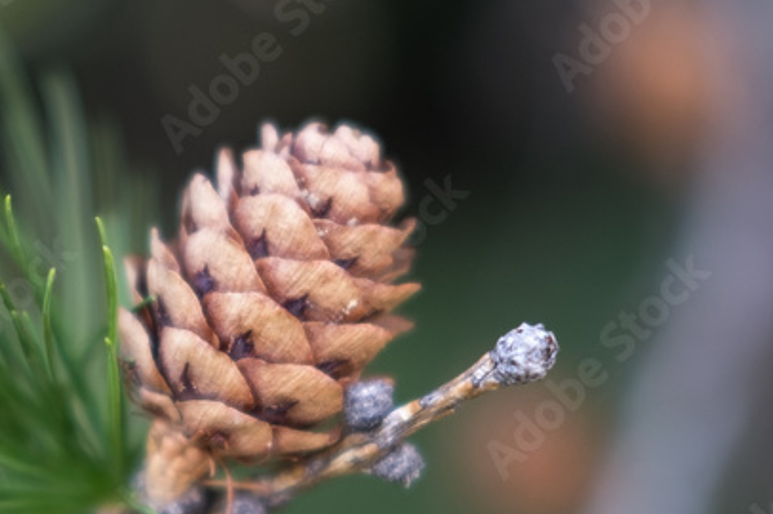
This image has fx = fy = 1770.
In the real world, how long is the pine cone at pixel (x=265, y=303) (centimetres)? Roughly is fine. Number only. 3
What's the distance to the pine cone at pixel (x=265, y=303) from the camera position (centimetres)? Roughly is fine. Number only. 12
